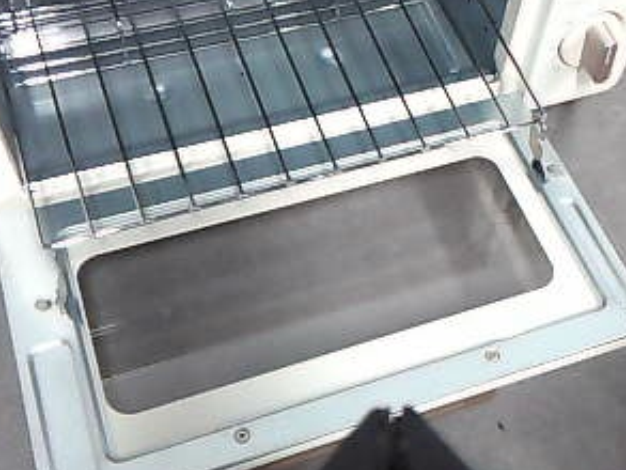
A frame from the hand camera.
<question>Find the depth of the spot at pixel [214, 374]. I need it in centimeters. Just the number.</question>
<answer>49.4</answer>
<question>I'd like to know the distance between the spot at pixel [622, 11] and the spot at pixel [293, 169]. I need it in centimeters. Just the number.</question>
<answer>19.1</answer>
<question>Report the point-to-point distance between the spot at pixel [214, 374] and the open oven at [270, 52]. I need it in centimeters. Just the number.</question>
<answer>19.0</answer>
<question>Say the depth of the open oven at [270, 52]. I need it in centimeters. Just the number.</question>
<answer>56.1</answer>
<question>The spot at pixel [82, 37] to the spot at pixel [541, 212], how far? I need it in centimeters. Just the number.</question>
<answer>27.4</answer>
<question>From where this photo was taken, how far away is the spot at pixel [372, 214]? I need it in centimeters. Just the number.</question>
<answer>54.8</answer>
